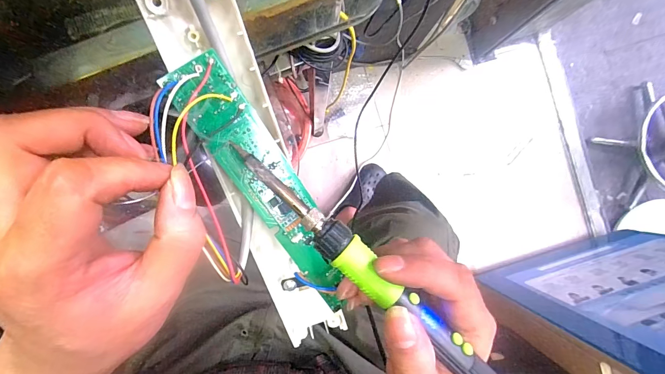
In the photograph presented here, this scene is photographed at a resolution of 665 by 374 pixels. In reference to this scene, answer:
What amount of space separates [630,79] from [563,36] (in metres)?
0.362

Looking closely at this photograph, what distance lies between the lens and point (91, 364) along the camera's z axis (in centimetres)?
15.9

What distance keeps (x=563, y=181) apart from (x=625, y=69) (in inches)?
26.34

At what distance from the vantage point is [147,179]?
147mm

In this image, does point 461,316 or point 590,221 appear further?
point 590,221

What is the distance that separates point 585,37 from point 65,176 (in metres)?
1.808

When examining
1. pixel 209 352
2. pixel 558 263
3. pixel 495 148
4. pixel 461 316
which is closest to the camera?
pixel 461 316

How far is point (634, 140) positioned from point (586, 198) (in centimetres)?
44.2

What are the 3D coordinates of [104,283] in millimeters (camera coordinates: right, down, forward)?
(-100, 43, 147)

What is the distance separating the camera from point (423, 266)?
6.86 inches

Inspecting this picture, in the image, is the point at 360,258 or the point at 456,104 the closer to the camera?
the point at 360,258

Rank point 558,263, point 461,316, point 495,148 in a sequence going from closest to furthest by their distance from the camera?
point 461,316 → point 558,263 → point 495,148

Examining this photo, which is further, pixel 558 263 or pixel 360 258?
pixel 558 263

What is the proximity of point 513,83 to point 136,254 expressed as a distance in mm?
1293

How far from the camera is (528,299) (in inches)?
33.89

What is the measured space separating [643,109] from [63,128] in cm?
186.3

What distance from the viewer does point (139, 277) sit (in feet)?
0.510

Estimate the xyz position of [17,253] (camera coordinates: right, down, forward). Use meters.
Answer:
(-0.114, 0.024, 0.121)

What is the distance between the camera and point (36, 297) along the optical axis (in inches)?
4.98

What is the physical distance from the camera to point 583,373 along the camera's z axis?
0.631 m

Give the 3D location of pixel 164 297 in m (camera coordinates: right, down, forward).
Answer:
(-0.080, 0.053, 0.160)

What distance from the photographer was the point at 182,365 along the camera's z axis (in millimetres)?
454

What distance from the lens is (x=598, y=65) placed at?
54.89 inches
